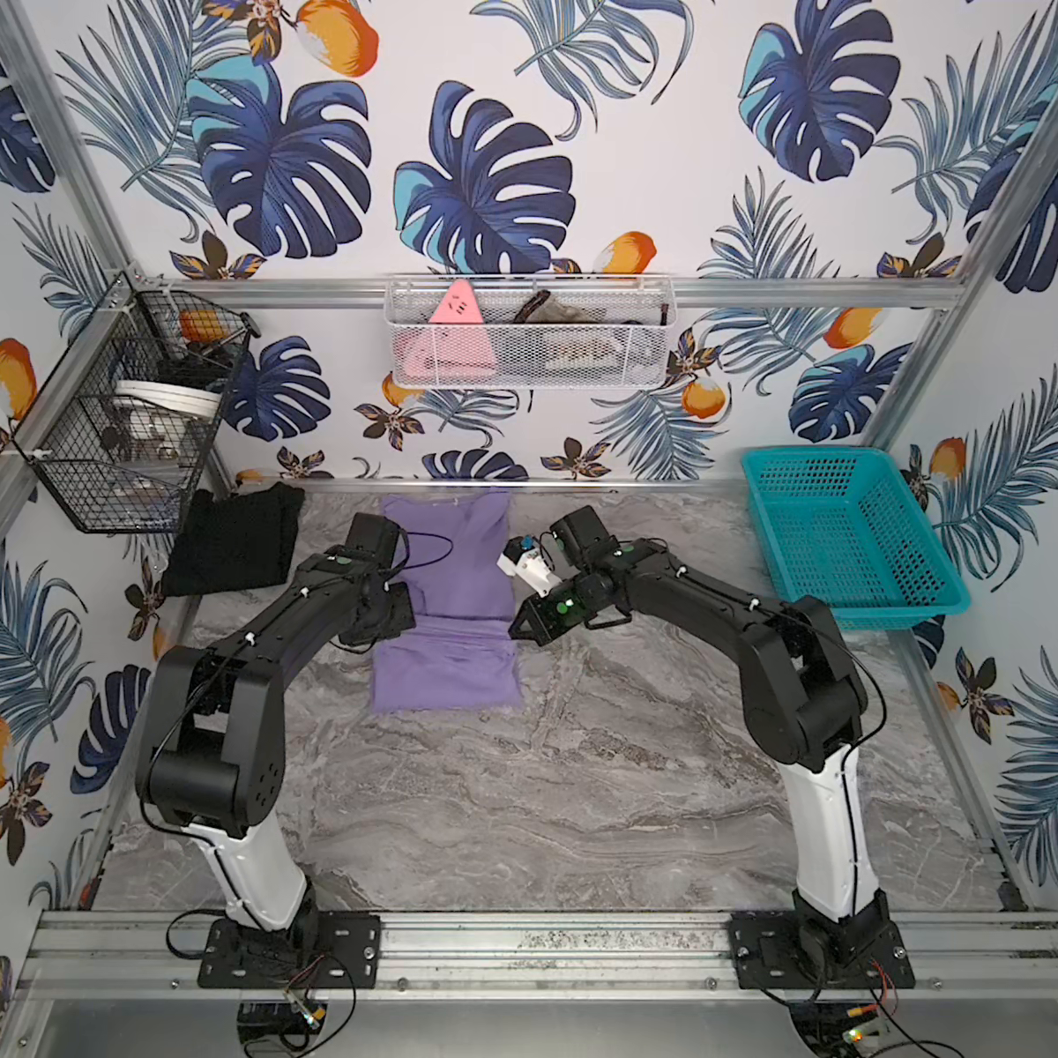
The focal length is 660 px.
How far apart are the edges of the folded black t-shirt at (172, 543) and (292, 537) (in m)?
0.196
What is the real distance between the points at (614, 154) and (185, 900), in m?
1.067
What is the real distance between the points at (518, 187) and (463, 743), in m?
0.753
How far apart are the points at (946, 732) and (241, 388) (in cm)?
124.4
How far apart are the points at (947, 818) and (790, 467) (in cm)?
59.7
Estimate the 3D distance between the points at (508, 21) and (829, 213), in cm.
47.9
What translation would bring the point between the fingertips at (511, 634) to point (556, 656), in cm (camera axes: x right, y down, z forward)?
7.0, 4.0, 5.5
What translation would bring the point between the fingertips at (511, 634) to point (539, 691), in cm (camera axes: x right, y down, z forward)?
4.1, 8.7, 1.8
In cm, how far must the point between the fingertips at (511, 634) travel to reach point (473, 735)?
15.3
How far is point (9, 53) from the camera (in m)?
0.721
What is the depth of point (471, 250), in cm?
92.8
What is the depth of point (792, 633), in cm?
61.2
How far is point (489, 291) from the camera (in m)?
0.935
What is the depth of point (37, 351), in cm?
77.0
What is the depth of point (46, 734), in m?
0.800
